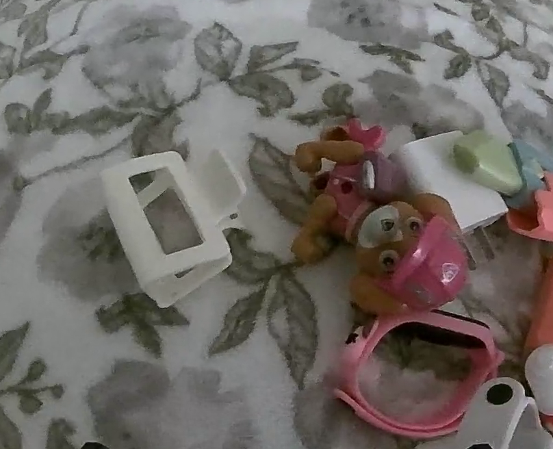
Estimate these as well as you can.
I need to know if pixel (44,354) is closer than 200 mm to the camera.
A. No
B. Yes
B
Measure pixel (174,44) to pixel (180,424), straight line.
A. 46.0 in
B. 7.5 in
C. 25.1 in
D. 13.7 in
B
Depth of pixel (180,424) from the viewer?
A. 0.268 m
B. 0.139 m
B
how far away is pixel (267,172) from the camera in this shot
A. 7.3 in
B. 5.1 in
A
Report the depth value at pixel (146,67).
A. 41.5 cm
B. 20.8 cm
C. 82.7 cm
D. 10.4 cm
B
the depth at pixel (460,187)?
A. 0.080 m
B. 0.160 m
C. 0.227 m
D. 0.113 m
B
